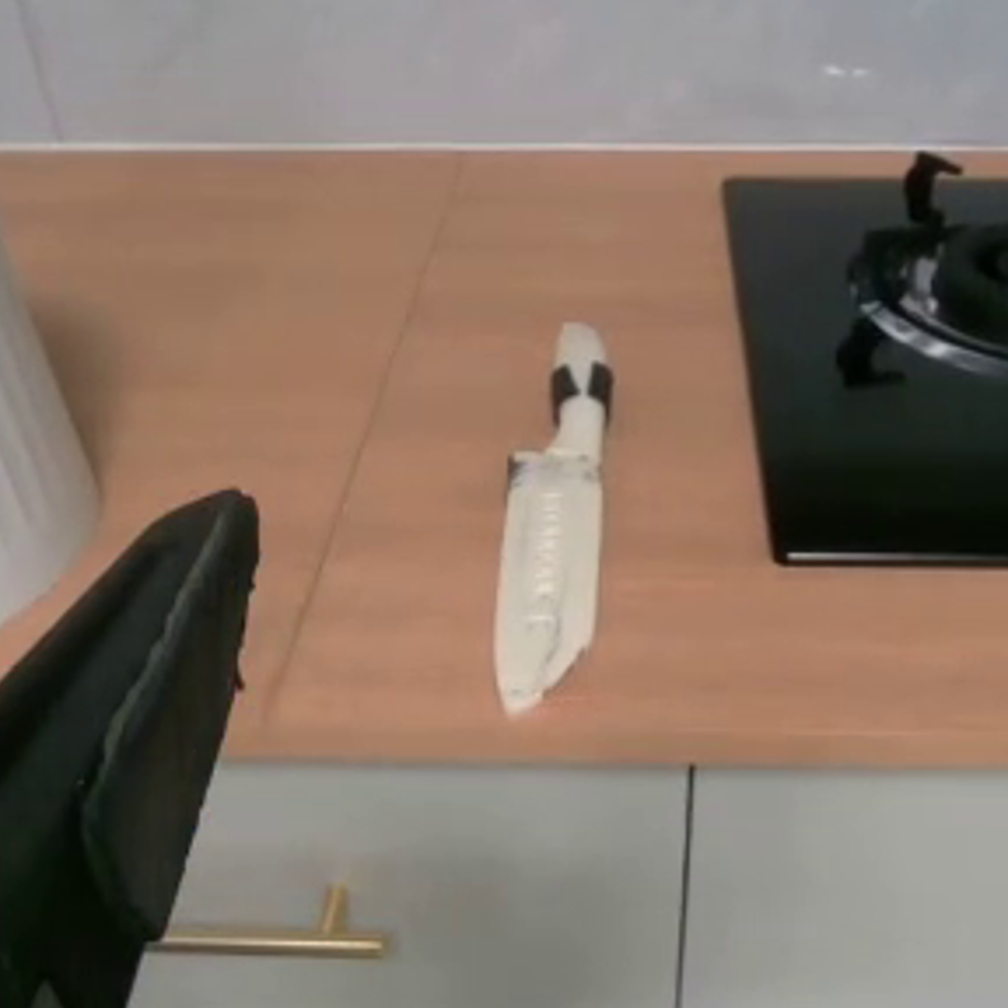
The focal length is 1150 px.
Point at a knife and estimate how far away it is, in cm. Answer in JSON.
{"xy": [554, 512], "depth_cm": 48.5}
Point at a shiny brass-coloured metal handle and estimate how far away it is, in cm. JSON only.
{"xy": [257, 943], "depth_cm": 49.9}
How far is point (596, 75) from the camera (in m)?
0.874
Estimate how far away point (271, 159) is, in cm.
78.9
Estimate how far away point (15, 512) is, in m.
0.457
